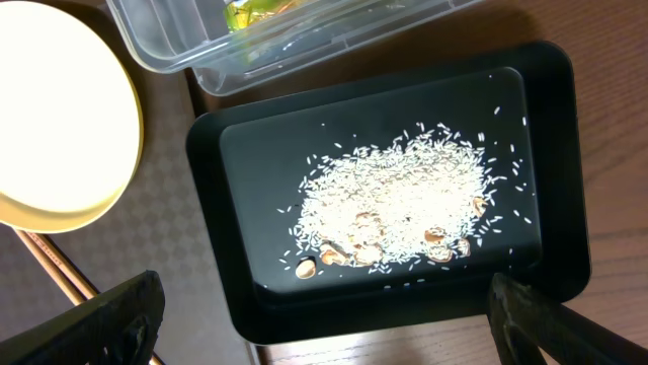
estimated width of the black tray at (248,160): 19.4 centimetres.
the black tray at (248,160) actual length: 27.4 centimetres.
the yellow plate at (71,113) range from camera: 27.9 centimetres.
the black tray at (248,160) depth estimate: 27.6 centimetres.
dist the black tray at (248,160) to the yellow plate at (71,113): 15.9 centimetres.
